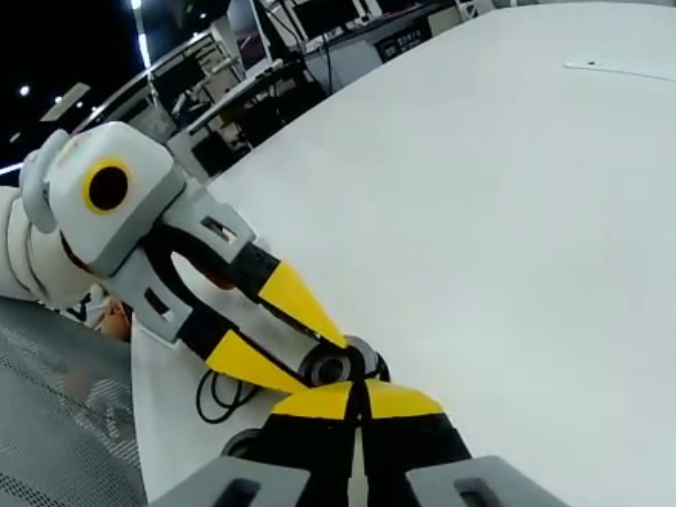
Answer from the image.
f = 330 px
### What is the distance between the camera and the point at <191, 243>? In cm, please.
around 17 cm

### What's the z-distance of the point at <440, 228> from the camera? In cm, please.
around 20 cm

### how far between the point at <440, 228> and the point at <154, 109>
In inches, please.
around 237 in

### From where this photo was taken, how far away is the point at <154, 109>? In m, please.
around 4.62 m

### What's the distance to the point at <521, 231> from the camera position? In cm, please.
around 16 cm

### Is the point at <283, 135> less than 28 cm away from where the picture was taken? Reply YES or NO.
NO

